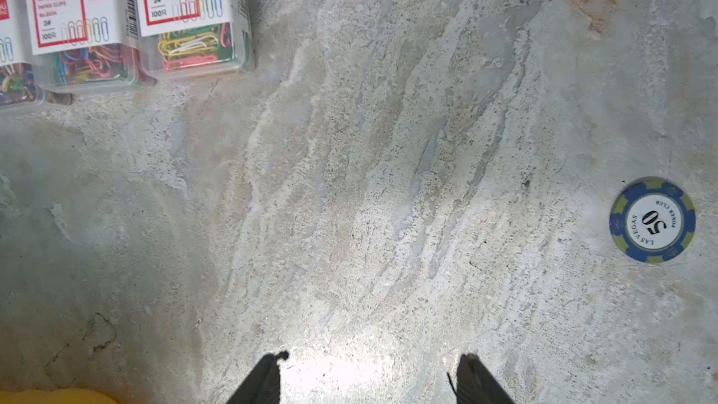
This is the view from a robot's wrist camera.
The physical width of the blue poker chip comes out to 4.2 cm.
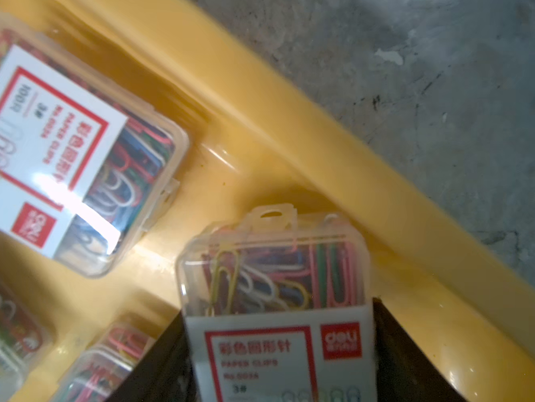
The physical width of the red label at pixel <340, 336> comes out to 1.0 cm.
